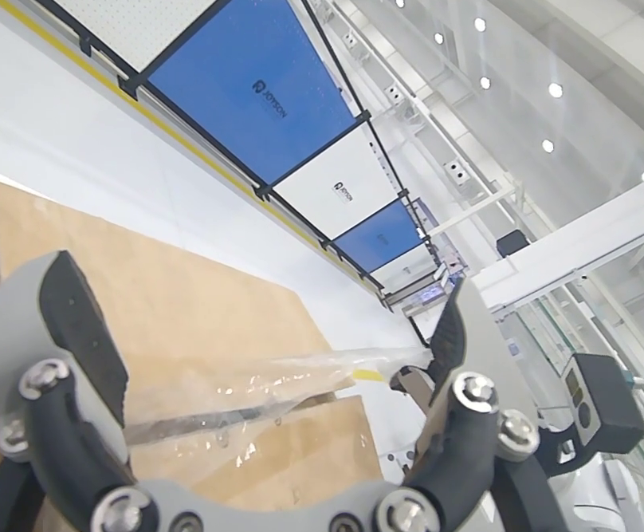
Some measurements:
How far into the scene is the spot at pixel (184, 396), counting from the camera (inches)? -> 6.7
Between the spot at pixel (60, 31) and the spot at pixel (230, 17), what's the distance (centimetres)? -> 93.2
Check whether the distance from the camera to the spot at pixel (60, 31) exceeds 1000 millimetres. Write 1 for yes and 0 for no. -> 1
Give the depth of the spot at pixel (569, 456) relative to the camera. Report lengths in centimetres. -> 31.1
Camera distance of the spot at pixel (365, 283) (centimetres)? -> 536.7
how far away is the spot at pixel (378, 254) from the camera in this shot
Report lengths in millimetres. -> 4988
